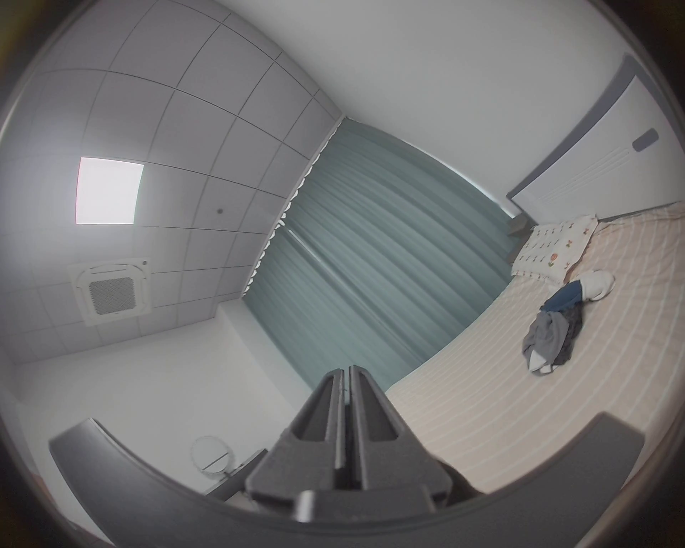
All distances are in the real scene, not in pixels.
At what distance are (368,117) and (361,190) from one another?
33.15 inches

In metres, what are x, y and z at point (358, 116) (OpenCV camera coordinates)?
(0.195, -1.856, 1.761)

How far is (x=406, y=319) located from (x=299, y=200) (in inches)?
79.39

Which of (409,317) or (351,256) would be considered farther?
(351,256)

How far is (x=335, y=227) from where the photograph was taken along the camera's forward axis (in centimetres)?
216.8

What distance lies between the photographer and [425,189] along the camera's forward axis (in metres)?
1.68

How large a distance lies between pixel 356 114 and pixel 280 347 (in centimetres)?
340.7

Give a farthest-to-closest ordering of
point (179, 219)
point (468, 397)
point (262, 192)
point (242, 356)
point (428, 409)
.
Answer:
point (242, 356), point (262, 192), point (179, 219), point (428, 409), point (468, 397)

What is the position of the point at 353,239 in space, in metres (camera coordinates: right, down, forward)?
(0.127, -0.401, 2.078)

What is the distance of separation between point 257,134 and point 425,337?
8.810 ft

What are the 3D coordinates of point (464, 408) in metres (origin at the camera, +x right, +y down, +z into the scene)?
(0.573, 0.625, 0.647)

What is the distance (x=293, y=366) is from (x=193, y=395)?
1542 mm

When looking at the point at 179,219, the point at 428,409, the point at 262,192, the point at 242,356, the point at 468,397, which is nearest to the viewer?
the point at 468,397

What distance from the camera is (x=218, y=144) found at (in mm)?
1245

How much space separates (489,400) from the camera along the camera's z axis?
55.7 cm

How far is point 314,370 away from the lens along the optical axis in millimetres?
2507

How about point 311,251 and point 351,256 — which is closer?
point 351,256

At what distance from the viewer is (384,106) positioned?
123.9 cm

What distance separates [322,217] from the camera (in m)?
2.23

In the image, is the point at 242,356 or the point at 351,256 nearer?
the point at 351,256

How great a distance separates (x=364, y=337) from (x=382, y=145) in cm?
222.5

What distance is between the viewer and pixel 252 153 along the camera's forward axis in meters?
1.57

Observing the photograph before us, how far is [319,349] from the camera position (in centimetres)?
243.3
